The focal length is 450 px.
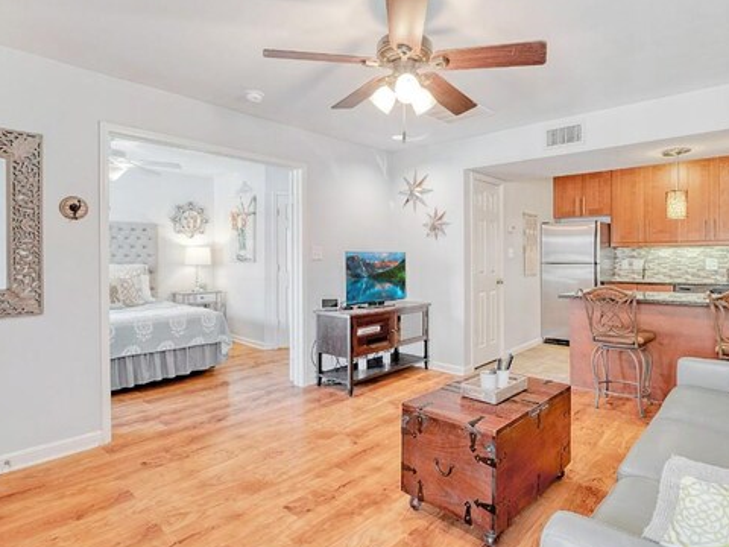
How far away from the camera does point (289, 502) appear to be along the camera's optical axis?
2.34 meters

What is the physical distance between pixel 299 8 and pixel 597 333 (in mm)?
3114

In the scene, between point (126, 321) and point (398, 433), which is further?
point (126, 321)

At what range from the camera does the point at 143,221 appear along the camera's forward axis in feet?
21.4

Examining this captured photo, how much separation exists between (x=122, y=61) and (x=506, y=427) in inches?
118

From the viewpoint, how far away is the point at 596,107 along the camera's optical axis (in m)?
3.42

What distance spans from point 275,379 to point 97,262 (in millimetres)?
2058

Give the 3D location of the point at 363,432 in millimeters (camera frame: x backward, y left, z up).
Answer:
(-3195, -6, -1103)

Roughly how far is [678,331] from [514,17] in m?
2.84

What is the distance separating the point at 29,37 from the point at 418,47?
7.14 ft

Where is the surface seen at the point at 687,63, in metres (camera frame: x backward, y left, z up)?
(-2.61, -1.99, 1.30)

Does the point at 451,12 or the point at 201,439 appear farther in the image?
the point at 201,439

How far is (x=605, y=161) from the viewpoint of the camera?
3.94 metres

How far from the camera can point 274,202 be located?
609 cm

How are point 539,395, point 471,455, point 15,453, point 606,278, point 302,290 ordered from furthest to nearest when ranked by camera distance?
point 606,278 → point 302,290 → point 15,453 → point 539,395 → point 471,455

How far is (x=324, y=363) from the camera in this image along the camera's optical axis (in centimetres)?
449

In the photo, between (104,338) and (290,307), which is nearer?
(104,338)

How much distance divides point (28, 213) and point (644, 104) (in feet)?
14.0

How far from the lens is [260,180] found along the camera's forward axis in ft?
20.5

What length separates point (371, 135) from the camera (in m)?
4.43

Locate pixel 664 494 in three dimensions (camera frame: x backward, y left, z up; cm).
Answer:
(-100, -69, -51)

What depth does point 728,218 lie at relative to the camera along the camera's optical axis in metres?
4.67

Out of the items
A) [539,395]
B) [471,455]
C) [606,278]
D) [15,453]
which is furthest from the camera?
[606,278]
